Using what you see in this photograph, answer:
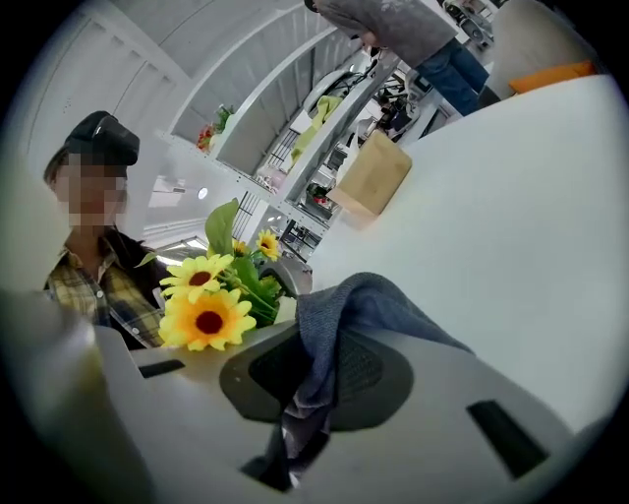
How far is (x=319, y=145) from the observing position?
23.74 inches

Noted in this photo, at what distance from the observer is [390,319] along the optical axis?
0.304 ft

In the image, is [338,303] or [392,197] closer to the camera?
[338,303]

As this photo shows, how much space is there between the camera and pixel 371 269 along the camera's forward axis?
176 millimetres

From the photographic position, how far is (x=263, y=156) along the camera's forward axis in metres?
1.10

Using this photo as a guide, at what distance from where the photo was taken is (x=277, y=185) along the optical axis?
0.68 metres

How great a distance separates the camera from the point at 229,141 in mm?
597

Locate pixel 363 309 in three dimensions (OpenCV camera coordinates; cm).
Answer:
(3.0, 4.3, 9.6)

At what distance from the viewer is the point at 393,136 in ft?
2.39

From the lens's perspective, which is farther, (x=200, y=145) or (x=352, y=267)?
(x=200, y=145)

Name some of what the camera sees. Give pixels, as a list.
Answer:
- cloth (339, 324)

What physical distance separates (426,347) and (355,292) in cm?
5.4

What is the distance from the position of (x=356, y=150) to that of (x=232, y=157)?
32.68 inches

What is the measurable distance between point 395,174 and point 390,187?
2.3cm

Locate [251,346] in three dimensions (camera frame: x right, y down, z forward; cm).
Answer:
(-3.5, 5.1, 6.4)

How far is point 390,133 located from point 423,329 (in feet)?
3.55

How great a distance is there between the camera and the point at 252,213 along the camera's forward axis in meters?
6.89

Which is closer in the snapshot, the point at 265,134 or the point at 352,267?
the point at 352,267
